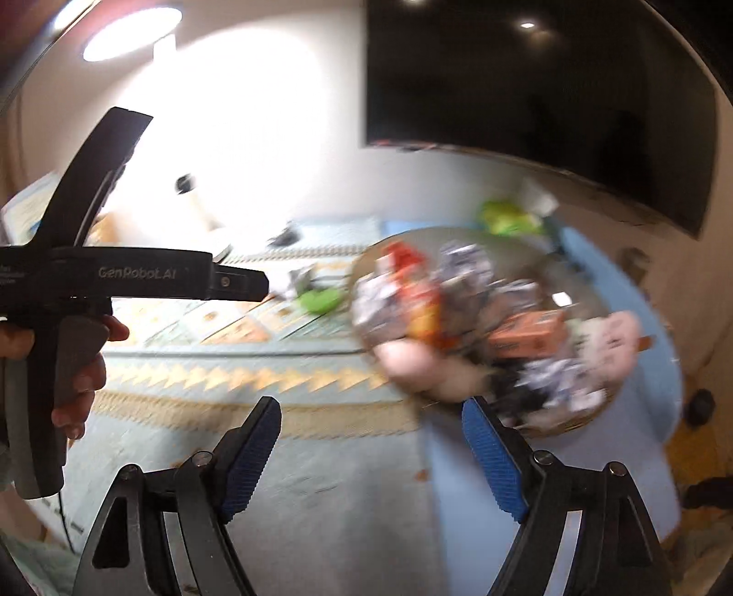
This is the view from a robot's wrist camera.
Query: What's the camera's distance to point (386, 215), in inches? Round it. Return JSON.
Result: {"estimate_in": 19}
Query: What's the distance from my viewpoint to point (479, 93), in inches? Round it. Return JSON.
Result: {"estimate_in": 10}
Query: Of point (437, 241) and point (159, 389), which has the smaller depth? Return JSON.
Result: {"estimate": "point (159, 389)"}
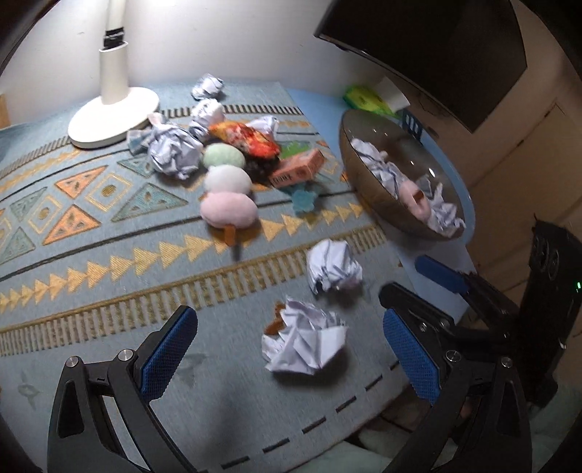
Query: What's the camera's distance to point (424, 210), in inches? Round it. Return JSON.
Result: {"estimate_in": 8}
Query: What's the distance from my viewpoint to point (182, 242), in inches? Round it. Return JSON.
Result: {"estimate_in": 8}
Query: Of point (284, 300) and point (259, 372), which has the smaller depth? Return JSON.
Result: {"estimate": "point (259, 372)"}
